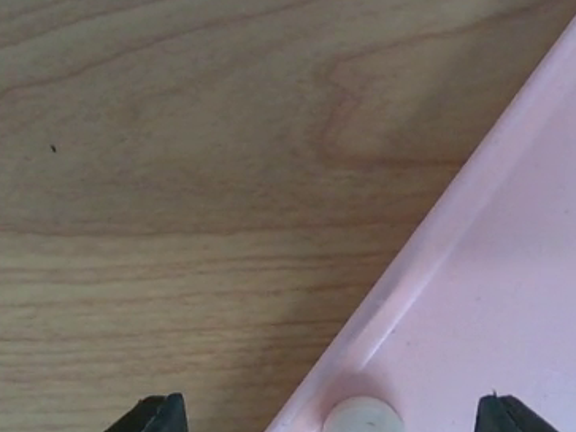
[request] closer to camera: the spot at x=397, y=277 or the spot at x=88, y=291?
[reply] the spot at x=397, y=277
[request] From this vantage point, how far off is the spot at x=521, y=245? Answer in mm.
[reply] 126 millimetres
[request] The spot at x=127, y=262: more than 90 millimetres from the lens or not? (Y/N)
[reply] Y
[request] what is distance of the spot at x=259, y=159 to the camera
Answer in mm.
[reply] 136 millimetres
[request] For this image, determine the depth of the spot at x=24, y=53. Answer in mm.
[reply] 142 millimetres
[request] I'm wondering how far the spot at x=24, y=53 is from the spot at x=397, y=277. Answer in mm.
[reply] 96 millimetres
